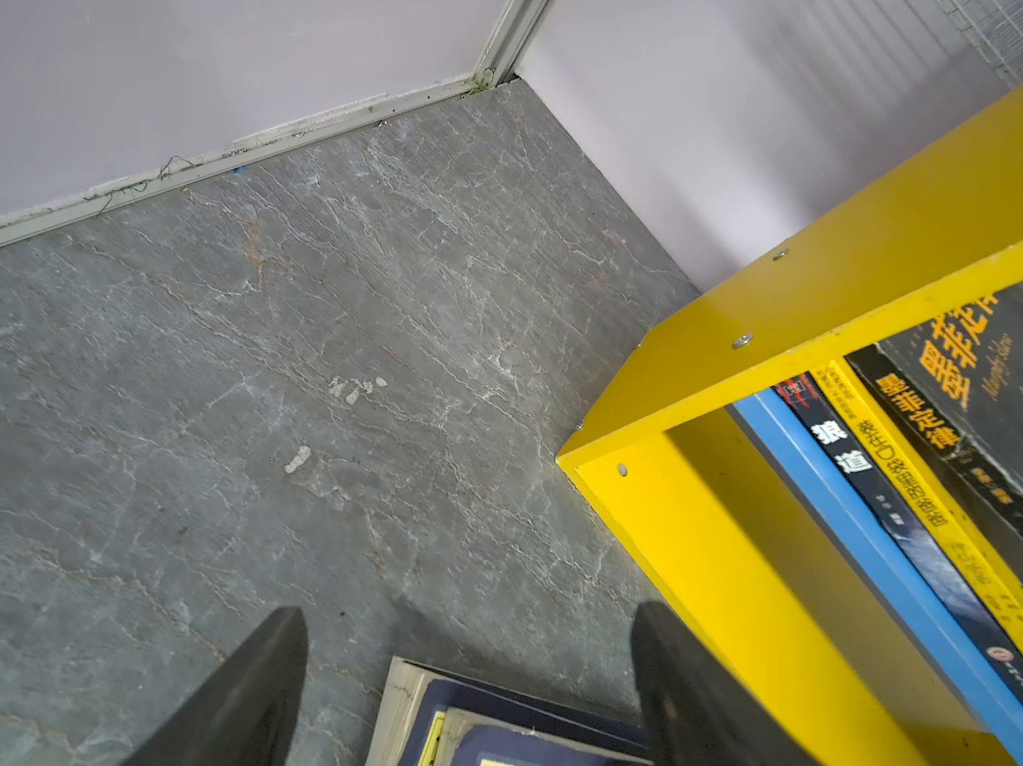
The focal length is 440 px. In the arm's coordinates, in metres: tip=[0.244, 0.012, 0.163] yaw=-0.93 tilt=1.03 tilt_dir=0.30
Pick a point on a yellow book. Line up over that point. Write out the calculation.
Yellow book: pixel (973, 555)
Where the gripper would land: (301, 630)
Offset right in the image: about 0.263 m
Offset up in the image: about 0.027 m
Image right, in the arm's axes = (cos(yaw), sin(yaw)) = (cos(-0.93), sin(-0.93)) = (0.598, -0.802)
Image up, in the arm's axes = (-sin(yaw), cos(yaw)) = (0.802, 0.598)
Move = offset right * image right + offset up * image up = 0.263 * (0.598, -0.802) + 0.027 * (0.802, 0.598) = (0.179, -0.195) m
Goal = tip + move = (0.244, 0.012) + (0.179, -0.195) = (0.423, -0.183) m
Distance to move = sqrt(0.179^2 + (-0.195)^2) = 0.265 m
Already lined up (within 0.02 m)? 0.265 >= 0.02, so no
